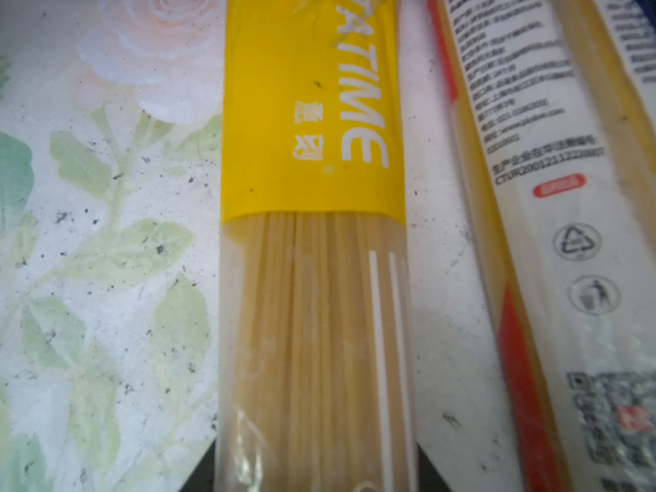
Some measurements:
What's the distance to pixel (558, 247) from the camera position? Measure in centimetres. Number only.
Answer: 9.1
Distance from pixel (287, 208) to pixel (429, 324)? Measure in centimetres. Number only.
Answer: 7.3
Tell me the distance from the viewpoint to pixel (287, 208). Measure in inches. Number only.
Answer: 3.2
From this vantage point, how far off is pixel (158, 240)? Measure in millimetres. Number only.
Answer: 122
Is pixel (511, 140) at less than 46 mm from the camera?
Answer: No
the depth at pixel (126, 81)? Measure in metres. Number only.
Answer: 0.146
